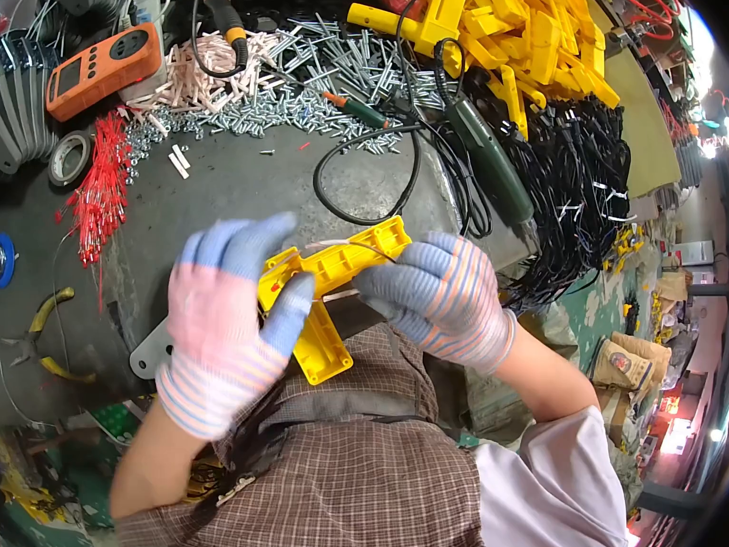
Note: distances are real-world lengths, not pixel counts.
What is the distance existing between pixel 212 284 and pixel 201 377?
0.177 feet

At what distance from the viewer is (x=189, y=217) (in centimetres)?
22.4

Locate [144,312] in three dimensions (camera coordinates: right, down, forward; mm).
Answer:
(-194, 35, 204)

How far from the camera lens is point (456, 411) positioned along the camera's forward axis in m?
0.699

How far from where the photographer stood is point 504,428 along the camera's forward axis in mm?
558

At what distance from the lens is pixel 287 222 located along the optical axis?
0.547 feet

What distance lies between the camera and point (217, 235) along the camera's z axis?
0.501ft

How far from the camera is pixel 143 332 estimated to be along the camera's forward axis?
203mm

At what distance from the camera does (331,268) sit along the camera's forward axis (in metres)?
0.256

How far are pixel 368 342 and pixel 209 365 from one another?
1.016 ft

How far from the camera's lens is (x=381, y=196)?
0.299 meters

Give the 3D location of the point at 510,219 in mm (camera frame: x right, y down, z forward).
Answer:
(211, -76, 378)

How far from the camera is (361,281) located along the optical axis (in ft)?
0.663

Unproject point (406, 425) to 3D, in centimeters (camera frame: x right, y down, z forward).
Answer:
(5.3, 17.5, 30.4)

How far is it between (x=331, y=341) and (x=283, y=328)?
101 mm

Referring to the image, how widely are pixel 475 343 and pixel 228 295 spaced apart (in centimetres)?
16.1

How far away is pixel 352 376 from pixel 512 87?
437 mm

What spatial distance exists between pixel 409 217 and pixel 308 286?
171 mm
